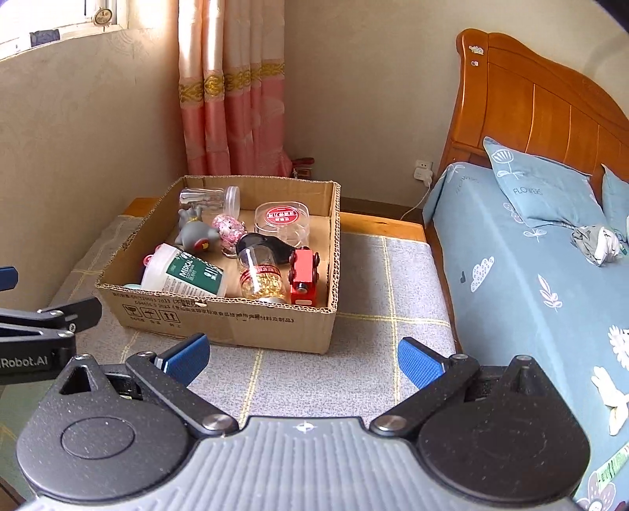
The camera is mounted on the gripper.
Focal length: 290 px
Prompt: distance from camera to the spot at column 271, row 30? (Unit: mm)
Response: ~694 millimetres.

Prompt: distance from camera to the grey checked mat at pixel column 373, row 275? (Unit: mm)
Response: ~395 millimetres.

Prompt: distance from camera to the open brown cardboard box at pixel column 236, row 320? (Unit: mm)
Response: ~266 millimetres.

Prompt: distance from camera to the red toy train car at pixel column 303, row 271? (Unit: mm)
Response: ~304 millimetres.

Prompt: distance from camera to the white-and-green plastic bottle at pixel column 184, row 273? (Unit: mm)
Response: ~267 millimetres.

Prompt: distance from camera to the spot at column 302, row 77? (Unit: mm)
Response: ~1064 millimetres.

